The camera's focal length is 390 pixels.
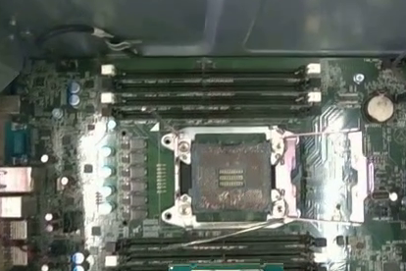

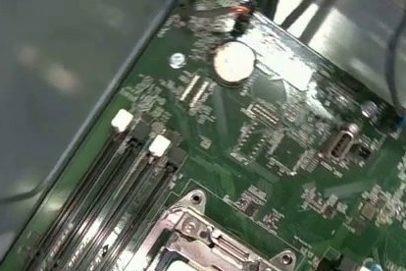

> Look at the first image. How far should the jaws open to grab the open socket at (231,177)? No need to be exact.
3 in
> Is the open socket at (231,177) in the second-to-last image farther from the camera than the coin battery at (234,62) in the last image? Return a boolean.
True
